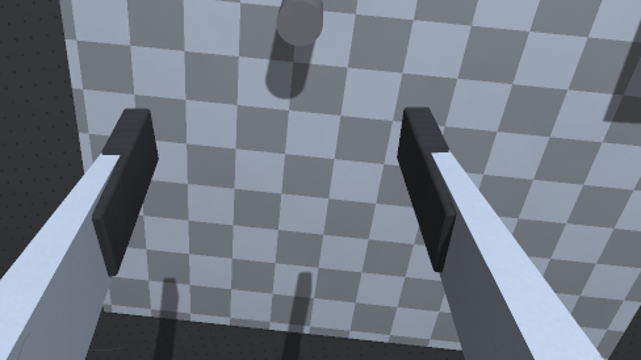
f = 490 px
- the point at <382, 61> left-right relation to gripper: right
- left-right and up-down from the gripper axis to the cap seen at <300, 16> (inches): 0.3 to the right / 0.1 up
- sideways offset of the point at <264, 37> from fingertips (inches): 0.3 to the left
